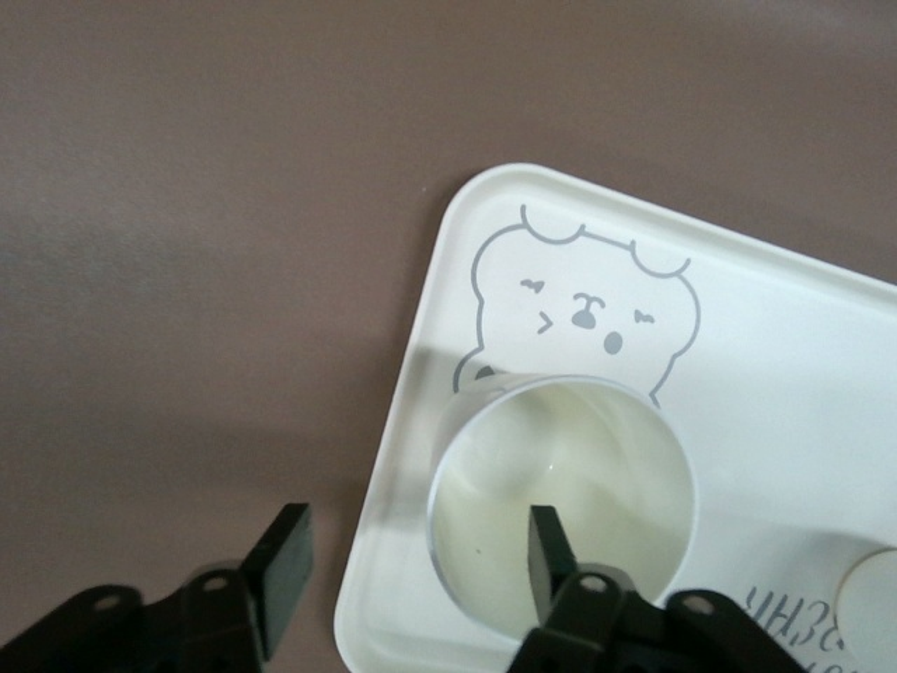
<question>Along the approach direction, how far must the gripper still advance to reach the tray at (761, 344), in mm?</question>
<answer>81</answer>
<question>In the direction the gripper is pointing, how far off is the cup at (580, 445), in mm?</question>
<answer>55</answer>
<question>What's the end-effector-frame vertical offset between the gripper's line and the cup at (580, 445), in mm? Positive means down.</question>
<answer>-16</answer>
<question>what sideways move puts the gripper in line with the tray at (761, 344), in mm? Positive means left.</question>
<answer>-147</answer>
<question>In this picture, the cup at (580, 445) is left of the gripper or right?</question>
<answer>right</answer>
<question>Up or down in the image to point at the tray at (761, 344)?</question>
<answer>up</answer>
